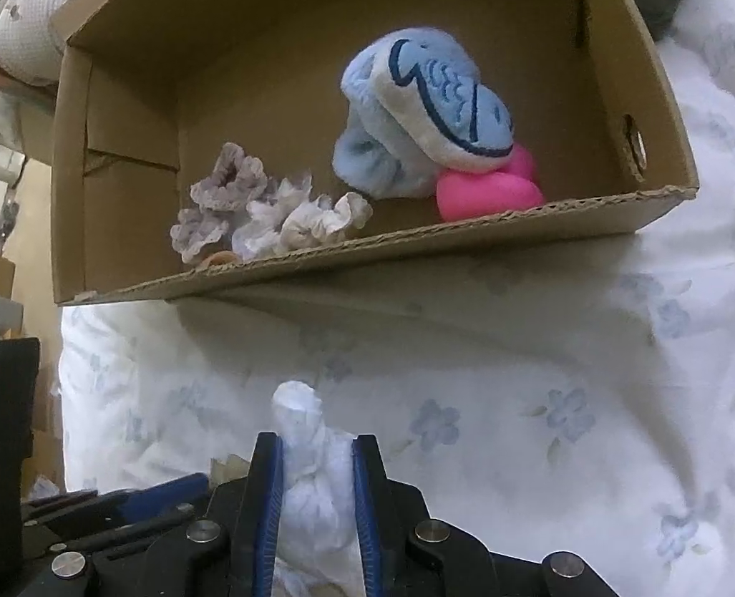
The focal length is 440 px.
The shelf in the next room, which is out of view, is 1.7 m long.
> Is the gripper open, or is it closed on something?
The gripper is closed on a crumpled white item held between its jaws.
> What distance is the spot at (653, 497) from the camera at?
13.6 cm
> What's the distance from my viewpoint to the spot seen at (315, 486)?
11.2 cm
> Which is more close to camera, the spot at (446, 19) or the spot at (99, 472)?
the spot at (446, 19)
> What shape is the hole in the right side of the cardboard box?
The hole is oval.
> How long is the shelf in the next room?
The shelf in the next room is 1.7 m long.
> How far apart are the spot at (653, 497) and the spot seen at (315, 486) in real space, point to point?
13.5 cm
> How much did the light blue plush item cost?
Can't tell from the photo.
